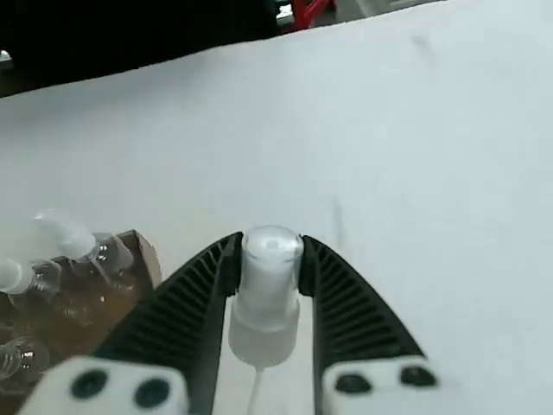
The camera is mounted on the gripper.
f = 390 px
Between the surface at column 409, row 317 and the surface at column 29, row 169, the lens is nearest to the surface at column 409, row 317.
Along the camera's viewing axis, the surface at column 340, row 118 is 0.479 m out.
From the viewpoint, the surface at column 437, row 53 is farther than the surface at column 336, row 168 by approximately 0.080 m.
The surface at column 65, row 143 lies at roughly 0.489 m from the camera.
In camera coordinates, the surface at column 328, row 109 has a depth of 0.486 m.
